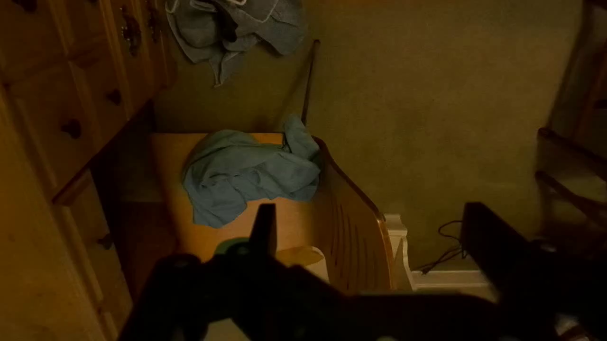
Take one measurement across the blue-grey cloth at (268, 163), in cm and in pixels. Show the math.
Physical size ≈ 33.7 cm
Endpoints: (185, 189), (318, 149)
Size in pixels = √((318 - 185)² + (189 - 149)²) = 139 px
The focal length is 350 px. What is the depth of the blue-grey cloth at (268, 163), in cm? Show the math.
Distance = focal length · physical size / size in pixels = 350 · 33.7 / 139 = 84.9 cm
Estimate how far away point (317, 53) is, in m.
1.115
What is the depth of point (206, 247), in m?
1.010
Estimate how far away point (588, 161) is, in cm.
121.6
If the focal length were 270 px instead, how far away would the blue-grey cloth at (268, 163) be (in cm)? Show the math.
Distance = focal length · physical size / size in pixels = 270 · 33.7 / 139 = 65.5 cm
